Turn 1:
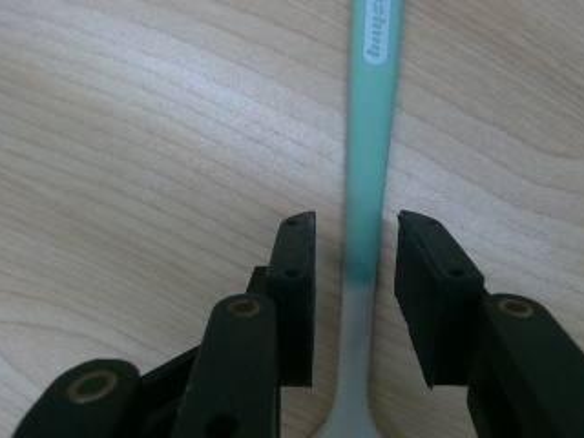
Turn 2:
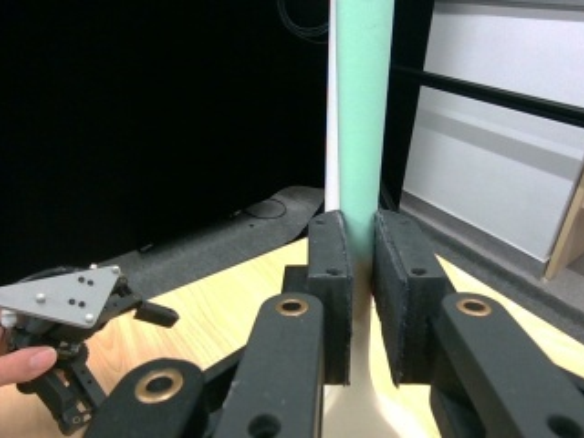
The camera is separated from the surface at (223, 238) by 170 centimetres.
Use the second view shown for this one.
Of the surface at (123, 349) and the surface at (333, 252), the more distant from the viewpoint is the surface at (123, 349).
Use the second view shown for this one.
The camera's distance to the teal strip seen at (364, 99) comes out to 8 centimetres.
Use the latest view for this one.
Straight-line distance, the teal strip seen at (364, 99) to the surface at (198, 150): 148 centimetres.
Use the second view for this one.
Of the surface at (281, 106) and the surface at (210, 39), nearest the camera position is the surface at (210, 39).
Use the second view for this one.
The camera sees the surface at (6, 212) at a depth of 125 centimetres.
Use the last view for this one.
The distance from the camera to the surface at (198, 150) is 150 centimetres.
